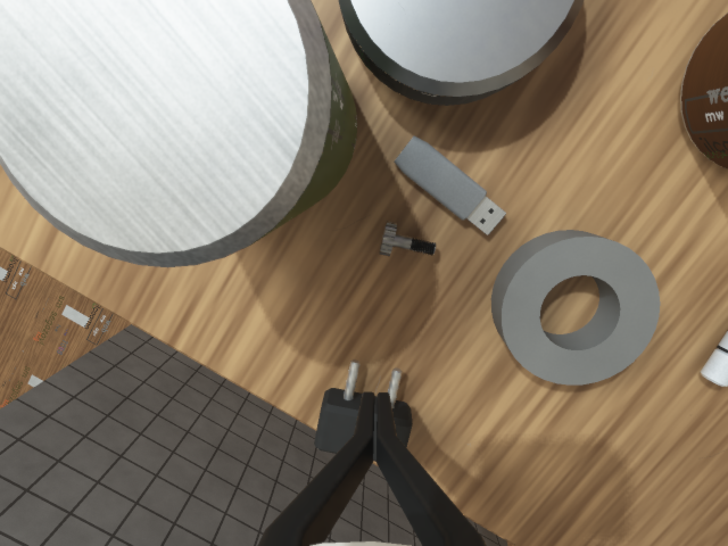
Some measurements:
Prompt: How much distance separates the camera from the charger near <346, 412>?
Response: Somewhere near 20.7 cm.

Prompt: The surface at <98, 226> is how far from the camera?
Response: Around 10.0 cm.

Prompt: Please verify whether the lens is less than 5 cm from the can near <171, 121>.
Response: no

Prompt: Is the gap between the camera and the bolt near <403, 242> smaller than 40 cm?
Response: yes

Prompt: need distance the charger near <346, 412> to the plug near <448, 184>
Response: My estimate is 10.6 cm.

